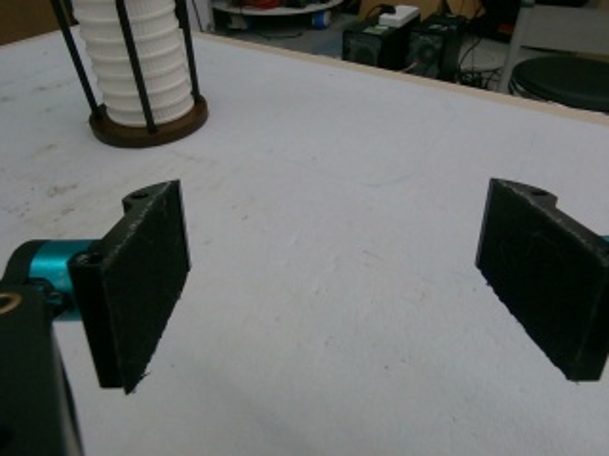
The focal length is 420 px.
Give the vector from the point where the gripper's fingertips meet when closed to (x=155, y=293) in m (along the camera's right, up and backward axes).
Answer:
(-0.040, -0.008, 0.023)

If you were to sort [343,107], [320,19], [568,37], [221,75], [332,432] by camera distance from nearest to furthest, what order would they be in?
1. [332,432]
2. [343,107]
3. [221,75]
4. [568,37]
5. [320,19]

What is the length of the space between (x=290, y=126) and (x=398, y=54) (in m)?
1.468

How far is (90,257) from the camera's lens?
7.3cm

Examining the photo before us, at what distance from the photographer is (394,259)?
0.816ft

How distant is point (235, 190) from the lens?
303mm

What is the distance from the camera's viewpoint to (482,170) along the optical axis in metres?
0.321

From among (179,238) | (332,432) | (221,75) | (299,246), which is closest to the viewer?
(179,238)

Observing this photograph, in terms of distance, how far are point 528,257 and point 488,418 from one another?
0.378 ft

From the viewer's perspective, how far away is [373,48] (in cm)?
155.5

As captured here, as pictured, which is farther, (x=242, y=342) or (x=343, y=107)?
(x=343, y=107)

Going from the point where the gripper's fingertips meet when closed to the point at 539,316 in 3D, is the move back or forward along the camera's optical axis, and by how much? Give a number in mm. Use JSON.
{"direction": "back", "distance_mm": 22}

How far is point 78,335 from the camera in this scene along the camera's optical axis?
20.9cm

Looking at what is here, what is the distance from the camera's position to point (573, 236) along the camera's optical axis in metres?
0.080

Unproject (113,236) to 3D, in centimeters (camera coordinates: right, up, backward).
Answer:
(-3.7, -0.2, -8.0)

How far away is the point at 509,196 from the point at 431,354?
4.77 inches

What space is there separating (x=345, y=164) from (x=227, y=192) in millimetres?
96

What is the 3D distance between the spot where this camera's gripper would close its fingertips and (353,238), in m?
0.153

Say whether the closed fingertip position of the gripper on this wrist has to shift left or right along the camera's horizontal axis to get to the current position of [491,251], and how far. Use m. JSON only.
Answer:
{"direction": "right", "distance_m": 0.042}

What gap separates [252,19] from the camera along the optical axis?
2875 millimetres

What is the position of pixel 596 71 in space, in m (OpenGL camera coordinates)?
(0.731, 0.393, -1.033)

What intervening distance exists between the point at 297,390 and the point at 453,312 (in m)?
0.092

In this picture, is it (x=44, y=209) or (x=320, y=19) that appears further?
(x=320, y=19)

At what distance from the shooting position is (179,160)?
13.28 inches

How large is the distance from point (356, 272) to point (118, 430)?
14.2cm

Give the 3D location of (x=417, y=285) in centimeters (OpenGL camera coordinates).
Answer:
(6.4, -3.3, -23.3)

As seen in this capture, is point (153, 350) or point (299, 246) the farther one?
point (299, 246)
